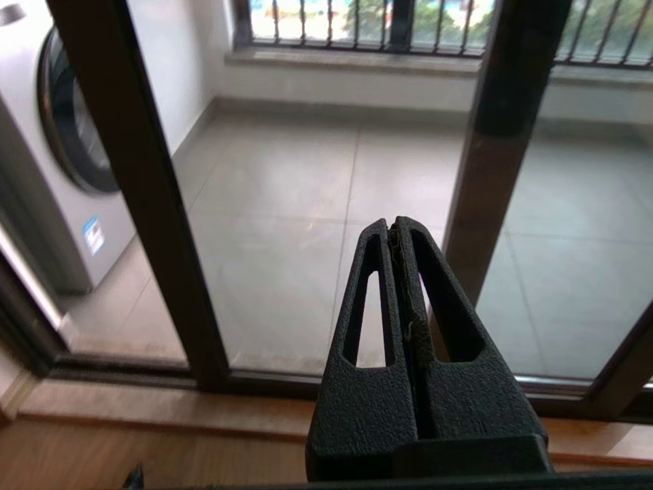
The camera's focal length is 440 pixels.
Locate any edge stile with one point. Not visible? Then just say 'absent'.
139,204

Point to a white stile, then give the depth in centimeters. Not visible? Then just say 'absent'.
absent

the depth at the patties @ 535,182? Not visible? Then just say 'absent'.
absent

